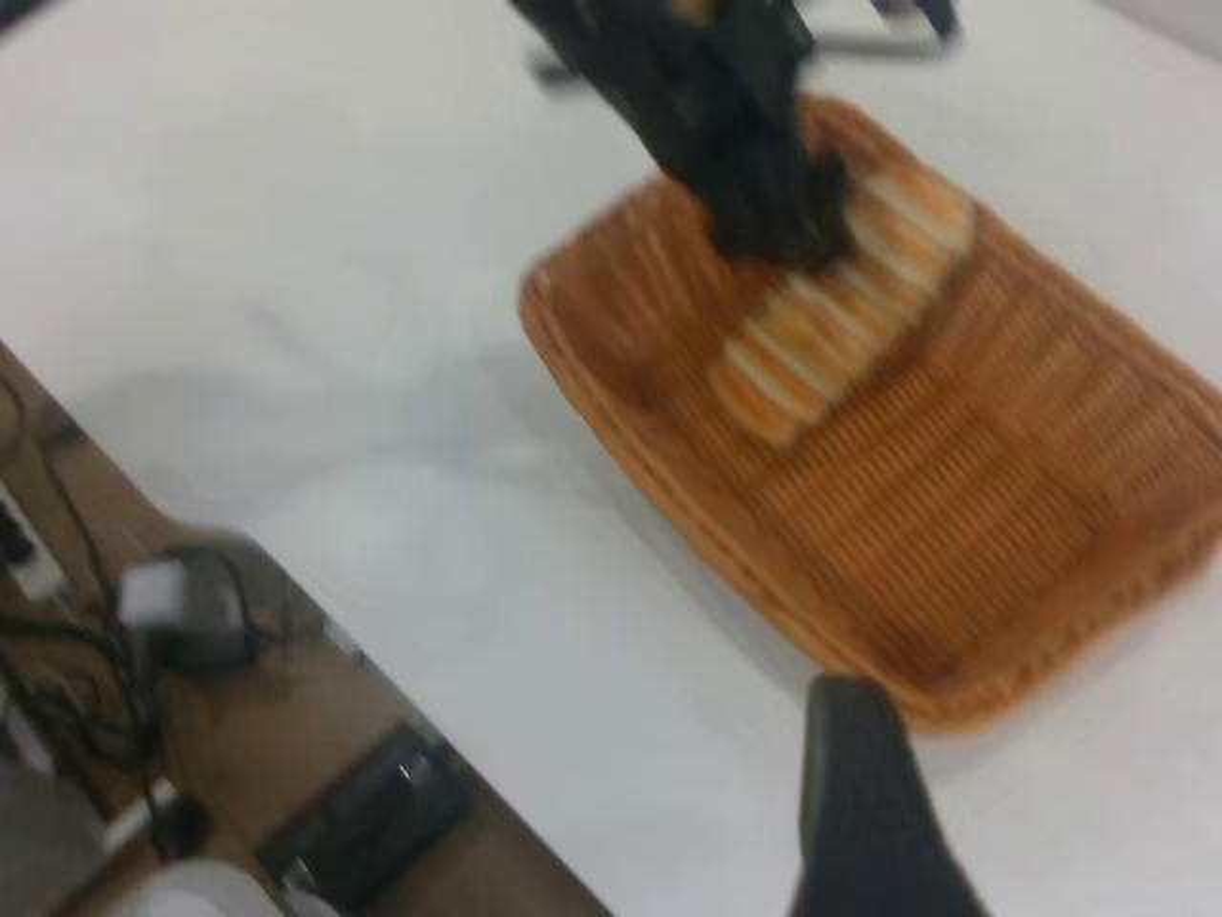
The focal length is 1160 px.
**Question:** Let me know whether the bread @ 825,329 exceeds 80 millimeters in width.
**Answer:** No

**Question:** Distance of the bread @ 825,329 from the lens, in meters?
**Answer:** Roughly 0.539 meters

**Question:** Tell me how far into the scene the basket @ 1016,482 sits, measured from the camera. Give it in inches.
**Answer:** Roughly 21.9 inches

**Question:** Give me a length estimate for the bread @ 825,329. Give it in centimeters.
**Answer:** Roughly 14.5 centimeters

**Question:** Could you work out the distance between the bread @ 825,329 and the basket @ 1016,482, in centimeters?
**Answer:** Roughly 11.8 centimeters

